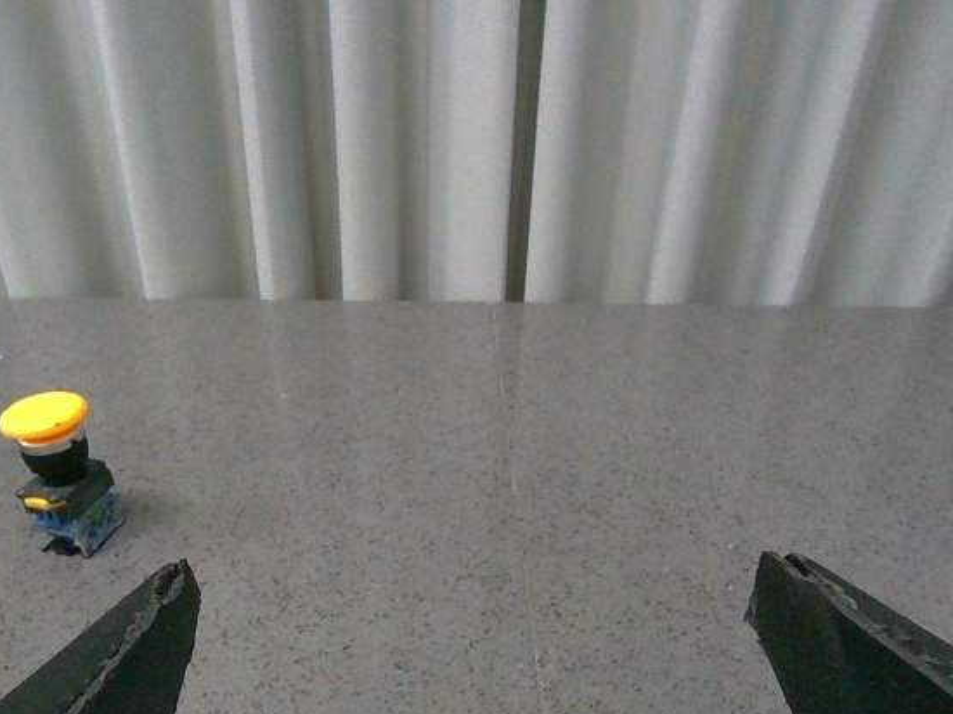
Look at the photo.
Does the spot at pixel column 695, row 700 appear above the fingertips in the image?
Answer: No
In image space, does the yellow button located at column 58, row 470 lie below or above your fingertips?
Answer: Above
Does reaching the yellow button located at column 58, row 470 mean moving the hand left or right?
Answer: Left
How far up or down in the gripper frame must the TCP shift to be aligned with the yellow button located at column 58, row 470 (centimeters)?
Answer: 11.0 cm down
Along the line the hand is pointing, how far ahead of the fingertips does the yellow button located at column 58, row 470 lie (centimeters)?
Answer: 19.0 cm
